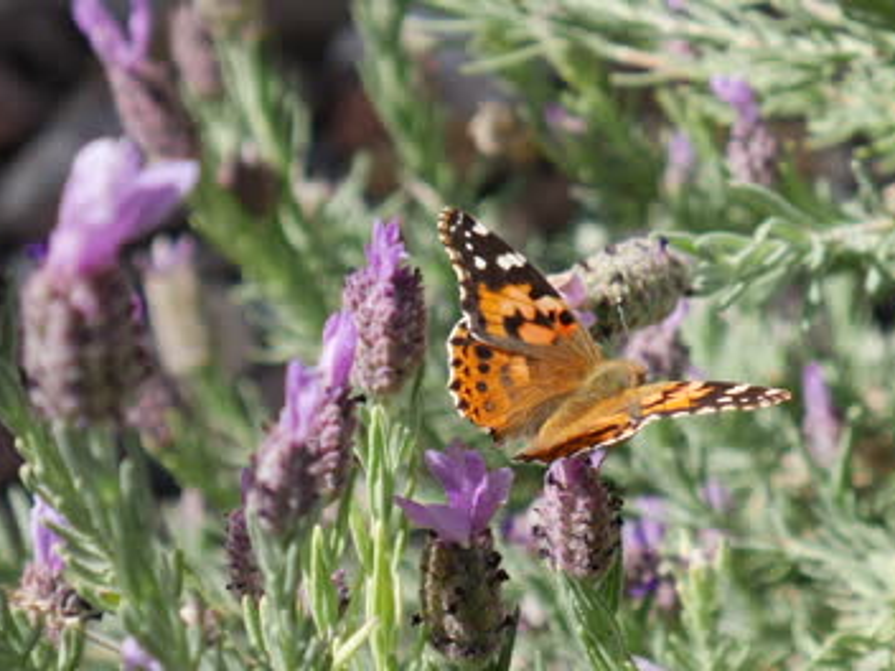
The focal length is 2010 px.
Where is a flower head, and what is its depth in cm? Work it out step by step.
Position in the image: (308, 433)
Opposite edges: (275, 532), (349, 313)
Apparent size = sqrt((349 - 275)^2 + (532 - 313)^2) = 231 px
True size: about 3.0 cm
Depth = focal length * true size / apparent size = 2010 * 3.0 / 231 = 26.1 cm
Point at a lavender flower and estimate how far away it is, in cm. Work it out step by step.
Position in the image: (95, 283)
Opposite edges: (62, 420), (128, 143)
Apparent size = sqrt((128 - 62)^2 + (420 - 143)^2) = 285 px
True size: about 3.3 cm
Depth = focal length * true size / apparent size = 2010 * 3.3 / 285 = 23.3 cm
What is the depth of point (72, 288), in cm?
23.2
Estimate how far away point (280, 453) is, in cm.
25.6
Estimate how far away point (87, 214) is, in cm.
22.9
